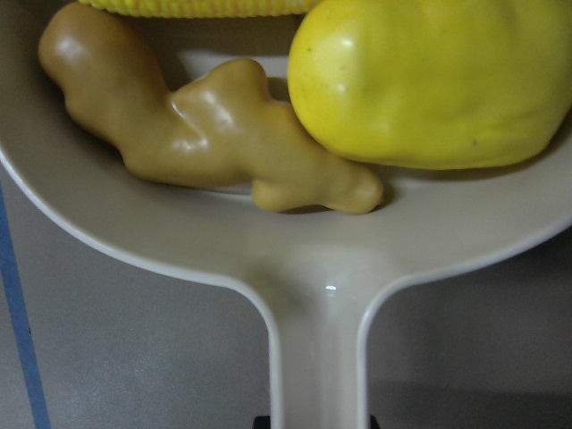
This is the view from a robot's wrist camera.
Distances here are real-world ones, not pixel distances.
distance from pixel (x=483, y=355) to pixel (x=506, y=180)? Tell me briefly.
Somewhere around 10 cm.
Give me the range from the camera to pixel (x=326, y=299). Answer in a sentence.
I'd say 14 cm.
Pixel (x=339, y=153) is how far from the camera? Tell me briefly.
Estimated at 14 cm.
